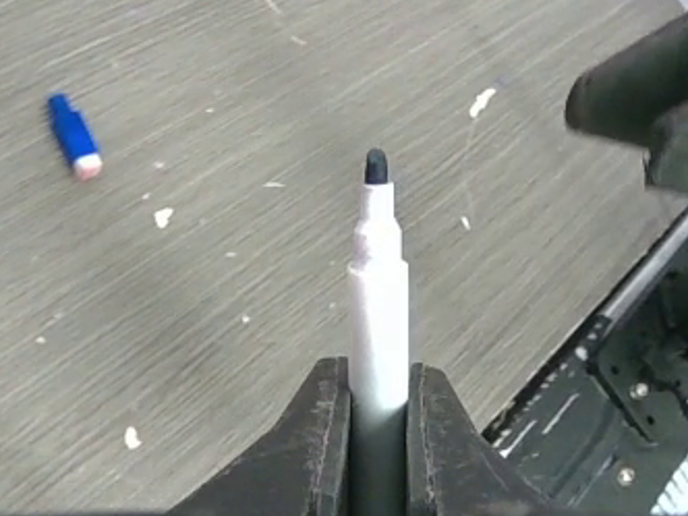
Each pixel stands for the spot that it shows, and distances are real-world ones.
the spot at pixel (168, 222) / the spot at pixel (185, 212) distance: 1.1 centimetres.
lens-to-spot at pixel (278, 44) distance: 46.4 centimetres.
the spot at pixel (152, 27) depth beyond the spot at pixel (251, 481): 33.9 centimetres.
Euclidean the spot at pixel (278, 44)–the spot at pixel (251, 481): 40.3 centimetres.
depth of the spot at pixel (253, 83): 44.7 centimetres.
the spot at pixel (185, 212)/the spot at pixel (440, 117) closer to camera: The spot at pixel (185, 212).
